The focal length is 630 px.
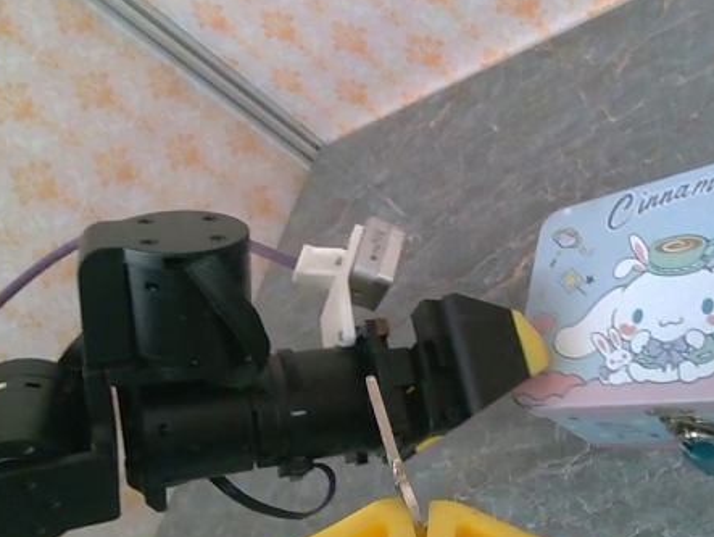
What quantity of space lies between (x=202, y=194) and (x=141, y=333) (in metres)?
0.648

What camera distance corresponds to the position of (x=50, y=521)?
0.863 ft

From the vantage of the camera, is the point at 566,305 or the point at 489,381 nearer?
the point at 489,381

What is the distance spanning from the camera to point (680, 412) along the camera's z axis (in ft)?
0.865

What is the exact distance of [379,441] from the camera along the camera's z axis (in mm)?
315

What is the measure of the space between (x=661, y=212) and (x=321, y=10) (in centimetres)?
56.7

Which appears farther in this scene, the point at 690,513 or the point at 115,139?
the point at 115,139

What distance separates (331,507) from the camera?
520 millimetres

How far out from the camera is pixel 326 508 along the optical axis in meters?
0.522

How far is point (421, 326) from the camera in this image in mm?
307

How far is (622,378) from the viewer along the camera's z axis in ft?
0.933

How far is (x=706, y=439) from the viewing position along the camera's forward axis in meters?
0.274

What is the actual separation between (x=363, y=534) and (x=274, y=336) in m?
0.686

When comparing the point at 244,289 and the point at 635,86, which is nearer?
the point at 244,289

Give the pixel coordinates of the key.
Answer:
(387,434)

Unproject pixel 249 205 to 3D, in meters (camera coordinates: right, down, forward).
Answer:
(-0.153, -0.090, 0.934)

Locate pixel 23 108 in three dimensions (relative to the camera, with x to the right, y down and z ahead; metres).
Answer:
(-0.382, -0.183, 0.775)

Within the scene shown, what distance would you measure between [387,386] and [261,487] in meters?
0.374
